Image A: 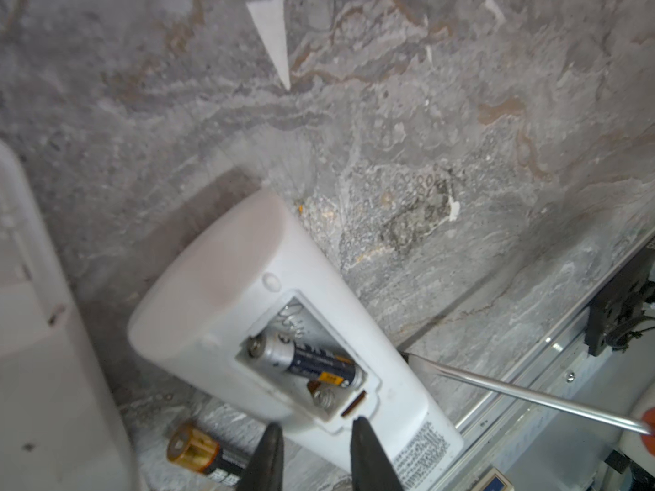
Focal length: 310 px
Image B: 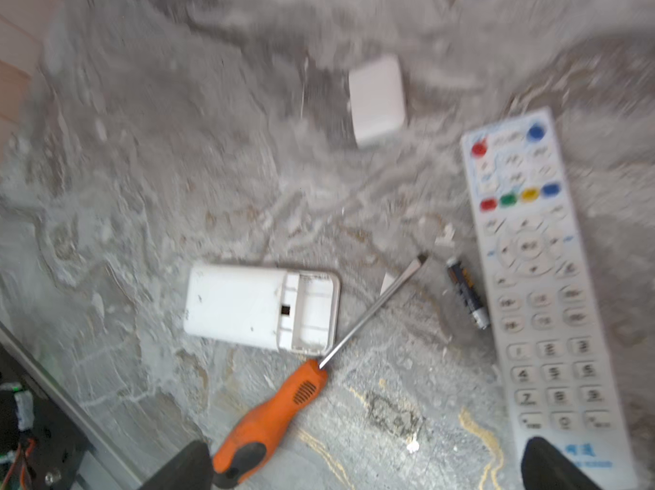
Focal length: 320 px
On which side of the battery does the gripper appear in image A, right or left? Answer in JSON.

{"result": "right"}

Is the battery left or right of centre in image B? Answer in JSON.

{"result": "right"}

